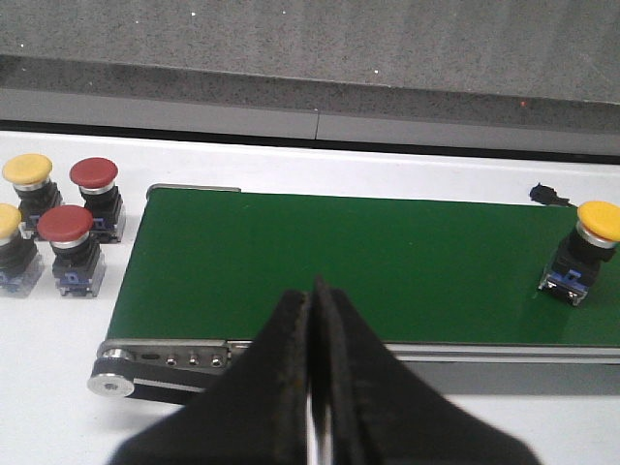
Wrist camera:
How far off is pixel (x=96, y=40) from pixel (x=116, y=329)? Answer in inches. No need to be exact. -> 15
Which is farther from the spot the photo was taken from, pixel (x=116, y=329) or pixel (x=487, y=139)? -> pixel (x=487, y=139)
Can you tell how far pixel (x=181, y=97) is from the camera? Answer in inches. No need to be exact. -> 21
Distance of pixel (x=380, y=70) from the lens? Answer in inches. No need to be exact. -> 22
